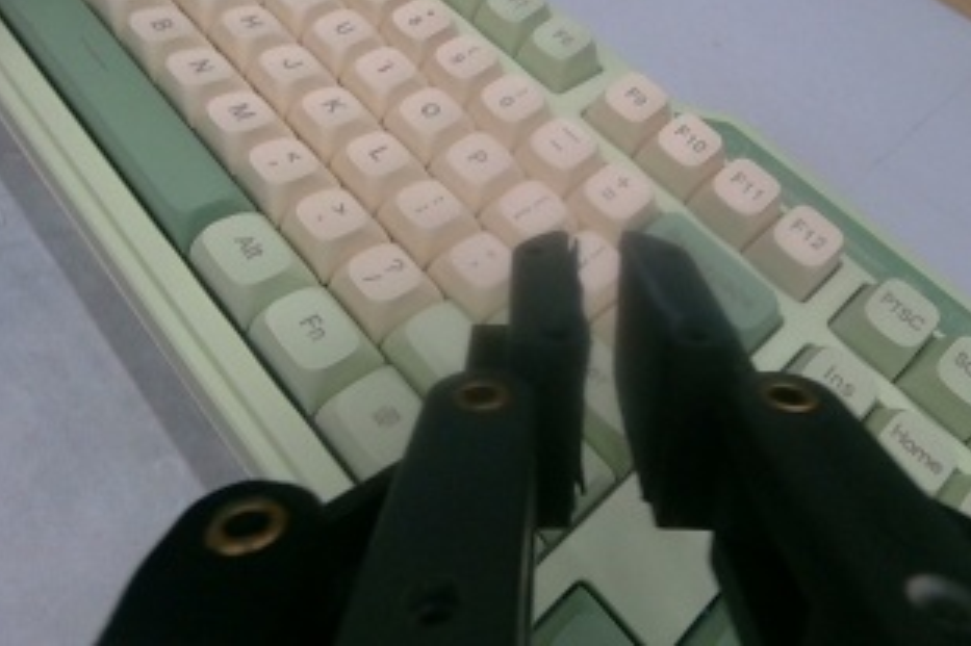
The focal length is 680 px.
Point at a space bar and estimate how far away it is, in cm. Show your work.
Position in the image: (182, 185)
Edges: (72, 106), (131, 59)
Span in pixels = √((131 - 72)² + (106 - 59)²) = 75 px
Real span ≈ 1.7 cm
Distance = focal length · real span / span in pixels = 680 · 1.7 / 75 = 15.4 cm
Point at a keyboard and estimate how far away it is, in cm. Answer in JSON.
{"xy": [313, 107], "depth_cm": 16.5}
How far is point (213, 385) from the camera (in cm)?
13.0
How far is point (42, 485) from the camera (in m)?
0.131
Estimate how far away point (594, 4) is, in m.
0.276
